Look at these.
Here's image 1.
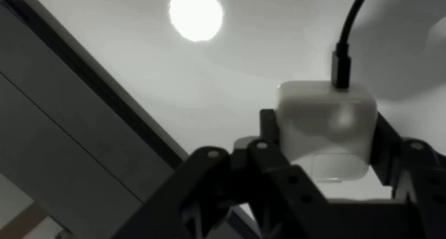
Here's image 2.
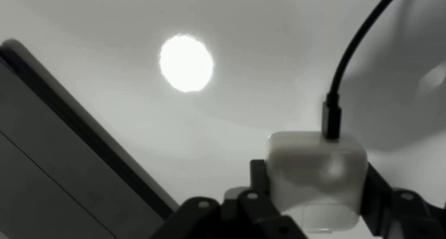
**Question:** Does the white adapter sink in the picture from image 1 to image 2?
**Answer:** Yes.

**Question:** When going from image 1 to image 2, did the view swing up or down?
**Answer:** Up.

